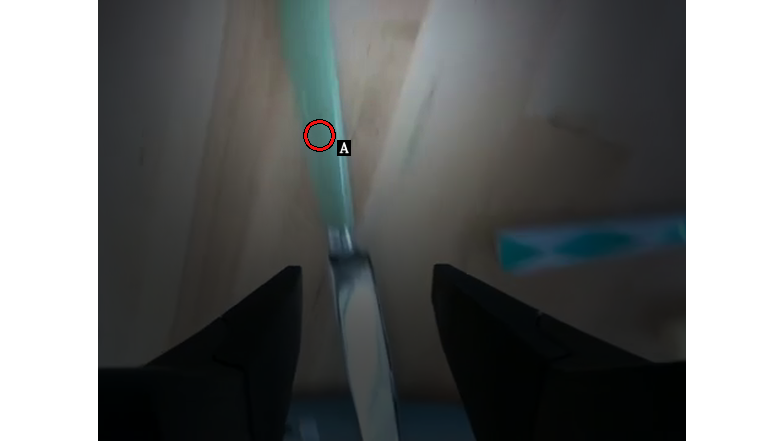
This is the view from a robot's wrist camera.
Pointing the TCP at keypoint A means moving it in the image up.
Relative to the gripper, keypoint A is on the left.
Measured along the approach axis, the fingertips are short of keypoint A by 0.061 meters.
